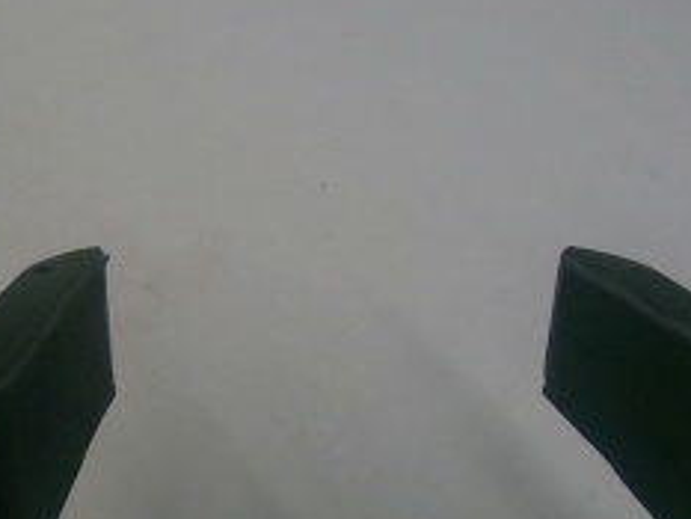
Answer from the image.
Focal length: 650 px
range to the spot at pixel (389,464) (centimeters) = 16
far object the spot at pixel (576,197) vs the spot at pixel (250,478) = spot at pixel (576,197)
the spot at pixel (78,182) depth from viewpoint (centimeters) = 19
